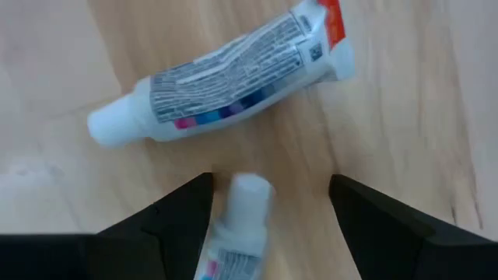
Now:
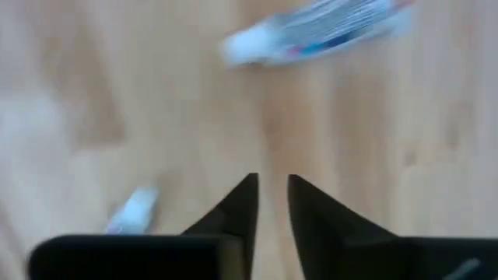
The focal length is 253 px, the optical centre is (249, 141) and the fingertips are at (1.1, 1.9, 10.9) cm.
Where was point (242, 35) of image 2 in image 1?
[100, 111]
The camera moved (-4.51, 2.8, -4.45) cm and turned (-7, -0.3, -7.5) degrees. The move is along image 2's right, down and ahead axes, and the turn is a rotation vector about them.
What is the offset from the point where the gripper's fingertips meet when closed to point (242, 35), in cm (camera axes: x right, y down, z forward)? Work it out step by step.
Match in image 1: (100, 111)
Lens distortion: small
With the camera's turn undone = (100, 111) rotated by (7, 0.3, 7.5) degrees = (105, 59)
Parallax in x = 105 - 242 = -137 px
Pixels from centre = 105 - 249 = -144 px
Depth = (focal length * move right - pixels from centre * move ahead) / parallax = (253 * (-4.51) - (-144) * (-4.45)) / (-137) = (-1141.03 - 640.8) / (-137) = -1781.83 / (-137) = 13.0 cm
Right of the camera = (x - centre x) * depth / focal length = (242 - 249) * 13.0 / 253 = -0.4 cm
Down from the camera = (y - centre y) * depth / focal length = (35 - 141) * 13.0 / 253 = -5.4 cm
Offset = (right, down, depth) - fingertips = (-0.4, -5.4, 13.0) - (1.1, 1.9, 10.9) = (-1.5, -7.3, 2.1) cm
If I closed now, would that point be between the fingertips? no
